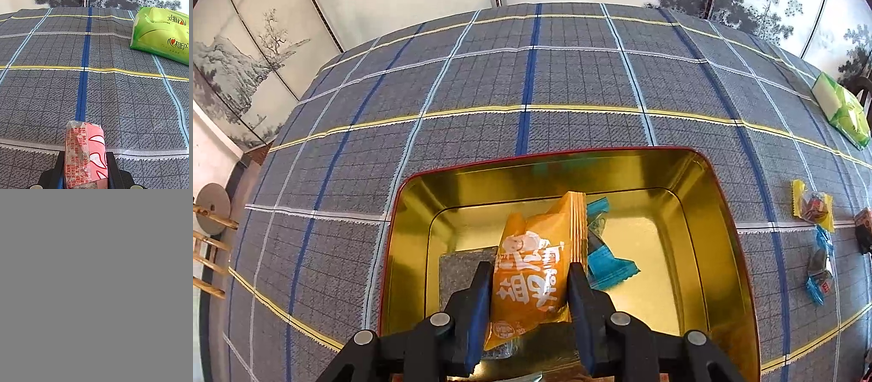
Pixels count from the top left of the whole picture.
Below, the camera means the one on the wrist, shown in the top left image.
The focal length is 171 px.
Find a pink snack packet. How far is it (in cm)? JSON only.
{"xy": [85, 161], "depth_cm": 9.7}
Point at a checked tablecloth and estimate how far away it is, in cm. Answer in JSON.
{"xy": [84, 91], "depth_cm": 17.9}
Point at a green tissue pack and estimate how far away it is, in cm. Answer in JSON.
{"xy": [172, 42], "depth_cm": 20.2}
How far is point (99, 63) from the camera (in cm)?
21.4
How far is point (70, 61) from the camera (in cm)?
21.6
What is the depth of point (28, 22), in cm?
32.7
